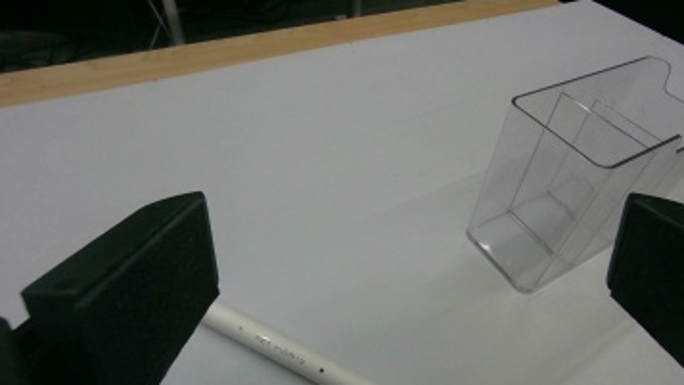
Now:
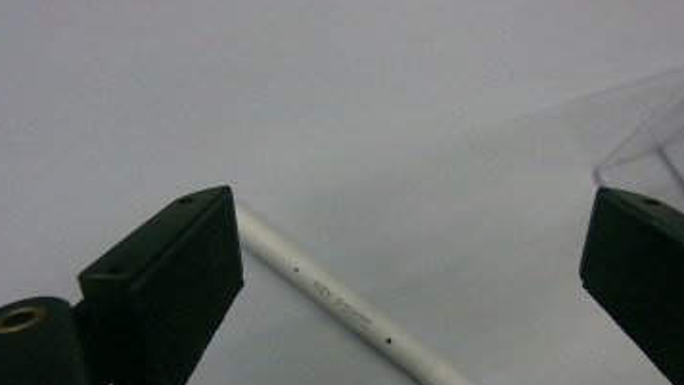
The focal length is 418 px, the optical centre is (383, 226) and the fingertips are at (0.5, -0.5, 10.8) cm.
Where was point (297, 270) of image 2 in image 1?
[241, 329]
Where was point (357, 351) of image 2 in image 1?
out of view
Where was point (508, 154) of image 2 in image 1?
[399, 227]
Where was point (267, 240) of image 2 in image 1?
[215, 310]
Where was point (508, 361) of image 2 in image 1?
[422, 375]
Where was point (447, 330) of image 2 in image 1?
[369, 359]
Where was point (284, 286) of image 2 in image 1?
[232, 346]
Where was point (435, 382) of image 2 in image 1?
out of view
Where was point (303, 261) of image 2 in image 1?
[246, 322]
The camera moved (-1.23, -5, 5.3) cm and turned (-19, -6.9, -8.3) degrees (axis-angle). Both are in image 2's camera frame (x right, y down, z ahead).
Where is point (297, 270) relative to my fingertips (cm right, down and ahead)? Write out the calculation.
In image 1: (241, 329)
Lens distortion: small
Without the rotation = (241, 329) rotated by (19, 6.9, 8.3) degrees = (295, 171)
Disparity in y = 171 − 270 = -99 px
Pixels from centre = 171 − 226 = -55 px
Depth = (focal length × move down − pixels from centre × move ahead) / disparity = (418 × (-5) − (-55) × 5.3) / (-99) = (-2090 − (-291.5)) / (-99) = -1798.5 / (-99) = 18.2 cm
Right of the camera = (x − centre x) × depth / focal length = (297 − 383) × 18.2 / 418 = -3.7 cm
Down from the camera = (y − centre y) × depth / focal length = (270 − 226) × 18.2 / 418 = 1.9 cm
From the fingertips = (right, down, depth) − fingertips = (-3.7, 1.9, 18.2) − (0.5, -0.5, 10.8) = (-4.2, 2.4, 7.4) cm
Between the fingers? no
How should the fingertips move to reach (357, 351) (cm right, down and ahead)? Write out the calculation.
In image 1: out of view, so can't triangulate
Estimated depth ≈ 17.9 cm
Right of the camera = (x − centre x) × depth / focal length = (357 − 383) × 17.9 / 418 = -1.1 cm
Down from the camera = (y − centre y) × depth / focal length = (351 − 226) × 17.9 / 418 = 5.4 cm
From the fingertips = (right, down, depth) − fingertips = (-1.1, 5.4, 17.9) − (0.5, -0.5, 10.8) = (-1.6, 5.9, 7.1) cm
Between the fingers? no
